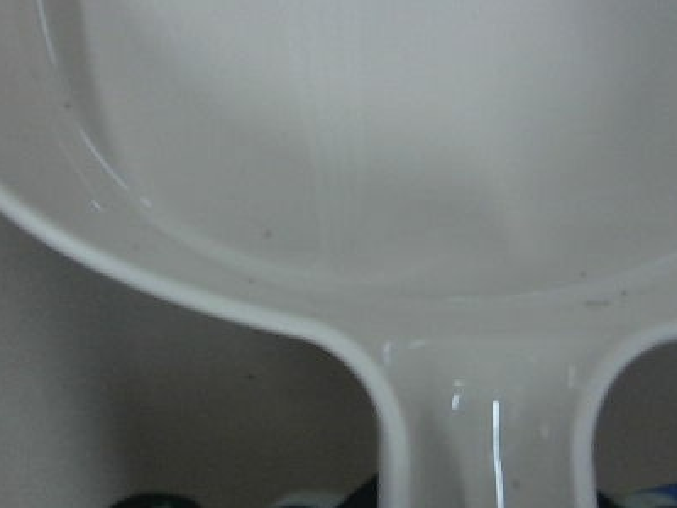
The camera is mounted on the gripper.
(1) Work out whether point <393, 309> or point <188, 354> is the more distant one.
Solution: point <188, 354>
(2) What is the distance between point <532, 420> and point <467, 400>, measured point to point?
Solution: ~1.0 cm
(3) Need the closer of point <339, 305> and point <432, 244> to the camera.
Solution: point <339, 305>
